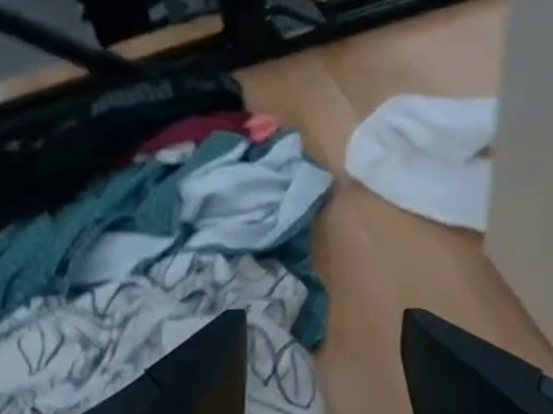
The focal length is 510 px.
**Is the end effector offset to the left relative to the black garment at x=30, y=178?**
no

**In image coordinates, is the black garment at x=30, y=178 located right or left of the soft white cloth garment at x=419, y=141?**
left

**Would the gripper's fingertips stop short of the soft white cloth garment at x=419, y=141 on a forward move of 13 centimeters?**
yes

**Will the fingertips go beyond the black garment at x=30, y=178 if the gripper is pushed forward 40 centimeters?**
yes

